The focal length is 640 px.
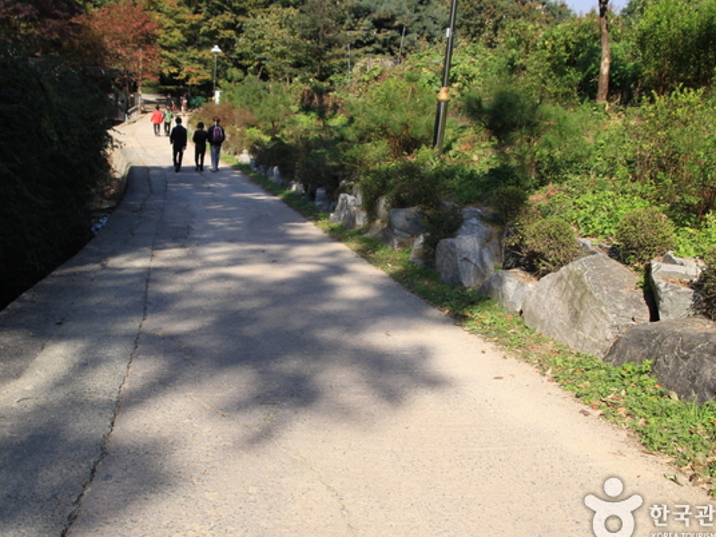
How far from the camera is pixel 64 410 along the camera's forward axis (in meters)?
4.12

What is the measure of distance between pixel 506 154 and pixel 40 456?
357 inches

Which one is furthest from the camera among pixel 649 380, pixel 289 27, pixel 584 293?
pixel 289 27

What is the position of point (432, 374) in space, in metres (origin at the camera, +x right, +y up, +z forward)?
(0.59, -0.85, 5.17)

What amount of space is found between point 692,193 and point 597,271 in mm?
1913

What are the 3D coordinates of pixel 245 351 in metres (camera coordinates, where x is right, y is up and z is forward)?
(-0.96, -0.71, 5.41)

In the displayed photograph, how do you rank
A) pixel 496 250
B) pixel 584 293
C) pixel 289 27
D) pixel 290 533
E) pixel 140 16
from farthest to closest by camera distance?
1. pixel 140 16
2. pixel 289 27
3. pixel 496 250
4. pixel 584 293
5. pixel 290 533

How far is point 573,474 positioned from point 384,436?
1.14 metres

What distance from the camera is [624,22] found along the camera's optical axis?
17882 mm

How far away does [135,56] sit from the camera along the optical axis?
4650 centimetres

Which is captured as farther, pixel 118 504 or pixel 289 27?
pixel 289 27

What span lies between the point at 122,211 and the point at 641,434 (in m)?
11.0

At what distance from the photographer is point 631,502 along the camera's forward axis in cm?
347

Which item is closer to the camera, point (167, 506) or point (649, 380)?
point (167, 506)

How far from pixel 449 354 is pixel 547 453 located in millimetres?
1749

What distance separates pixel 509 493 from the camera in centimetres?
352

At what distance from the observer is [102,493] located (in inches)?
129

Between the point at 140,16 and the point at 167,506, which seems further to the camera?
the point at 140,16

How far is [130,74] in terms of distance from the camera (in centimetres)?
4846

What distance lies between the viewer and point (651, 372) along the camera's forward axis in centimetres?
486

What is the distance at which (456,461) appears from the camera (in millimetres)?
3844

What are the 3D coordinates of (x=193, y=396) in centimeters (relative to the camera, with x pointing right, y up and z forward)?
(-117, -90, 451)

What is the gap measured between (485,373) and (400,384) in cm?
79
